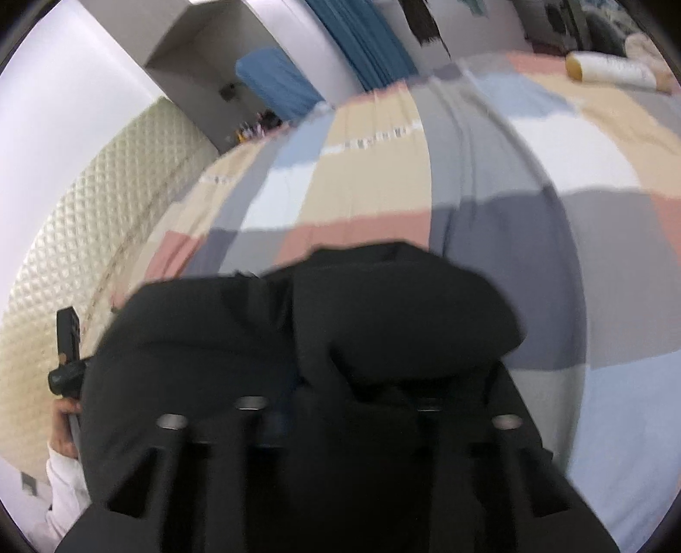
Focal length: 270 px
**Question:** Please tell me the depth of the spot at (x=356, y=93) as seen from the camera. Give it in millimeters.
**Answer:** 1502 millimeters.

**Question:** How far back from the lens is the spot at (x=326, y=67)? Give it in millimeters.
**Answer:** 1216 millimeters.

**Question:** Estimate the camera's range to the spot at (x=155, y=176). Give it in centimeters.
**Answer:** 82.9 centimeters.

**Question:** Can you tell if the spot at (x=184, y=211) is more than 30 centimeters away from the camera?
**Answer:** Yes.

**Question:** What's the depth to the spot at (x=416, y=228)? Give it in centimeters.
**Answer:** 28.3 centimeters.

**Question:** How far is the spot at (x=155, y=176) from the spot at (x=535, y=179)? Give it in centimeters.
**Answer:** 117.0 centimeters.

